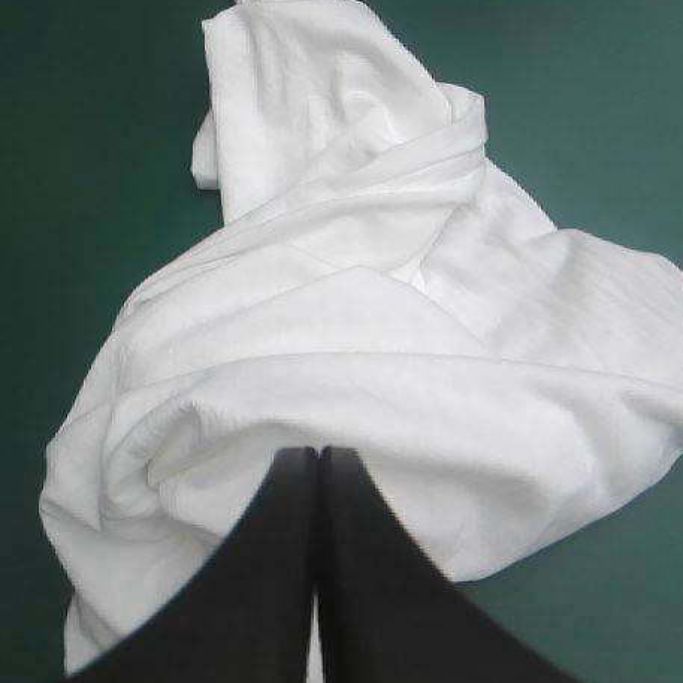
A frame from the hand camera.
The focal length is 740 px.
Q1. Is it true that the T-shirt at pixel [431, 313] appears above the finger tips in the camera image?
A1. Yes.

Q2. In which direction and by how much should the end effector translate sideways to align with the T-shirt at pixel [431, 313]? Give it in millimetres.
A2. Compared with the fingertips, the T-shirt at pixel [431, 313] sits off to the side by 49 mm to the right.

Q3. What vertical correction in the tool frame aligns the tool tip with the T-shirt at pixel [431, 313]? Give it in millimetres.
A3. The TCP, moving up or down in the end effector's frame to center on the T-shirt at pixel [431, 313], needs to go 37 mm down.

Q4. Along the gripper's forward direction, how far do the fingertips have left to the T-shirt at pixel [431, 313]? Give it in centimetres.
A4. To be level with the T-shirt at pixel [431, 313], the gripper must still advance 18.0 cm.

